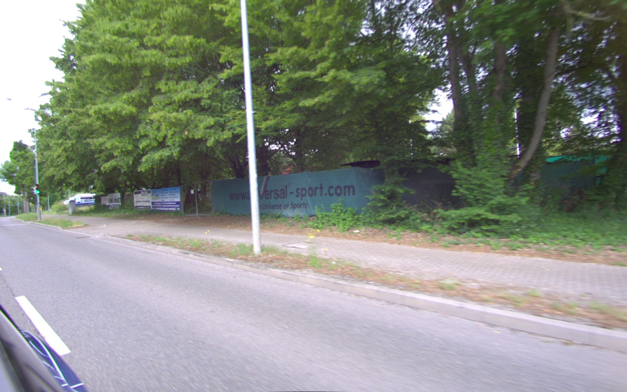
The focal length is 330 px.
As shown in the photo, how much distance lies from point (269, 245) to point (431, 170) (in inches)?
269

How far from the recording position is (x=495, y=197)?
809 centimetres

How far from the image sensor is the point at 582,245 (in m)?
6.79

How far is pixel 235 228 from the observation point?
13.8 metres

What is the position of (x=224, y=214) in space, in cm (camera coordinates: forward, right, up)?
(1750, -452, -103)

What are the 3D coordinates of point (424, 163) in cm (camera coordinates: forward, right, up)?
(1017, 362, 96)

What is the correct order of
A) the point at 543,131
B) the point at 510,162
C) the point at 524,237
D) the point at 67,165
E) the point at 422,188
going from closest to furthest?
1. the point at 524,237
2. the point at 510,162
3. the point at 543,131
4. the point at 422,188
5. the point at 67,165

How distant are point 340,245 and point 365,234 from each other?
1529mm

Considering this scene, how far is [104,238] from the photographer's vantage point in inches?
509

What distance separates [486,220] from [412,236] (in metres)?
1.84

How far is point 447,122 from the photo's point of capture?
994 cm

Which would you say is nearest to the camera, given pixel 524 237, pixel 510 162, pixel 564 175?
pixel 524 237

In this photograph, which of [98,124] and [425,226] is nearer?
[425,226]

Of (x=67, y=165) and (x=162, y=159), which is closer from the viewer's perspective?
(x=162, y=159)

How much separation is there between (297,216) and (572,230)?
8.92 metres

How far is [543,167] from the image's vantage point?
10.2 m

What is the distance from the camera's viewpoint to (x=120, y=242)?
11715mm

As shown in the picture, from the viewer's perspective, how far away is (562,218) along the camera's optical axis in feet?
31.8

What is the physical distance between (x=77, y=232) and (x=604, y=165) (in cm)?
2447

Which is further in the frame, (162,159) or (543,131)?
(162,159)

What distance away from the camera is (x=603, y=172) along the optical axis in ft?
40.7

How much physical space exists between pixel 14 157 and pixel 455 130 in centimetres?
5911

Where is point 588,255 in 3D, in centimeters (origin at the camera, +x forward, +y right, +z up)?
(619, 533, -111)
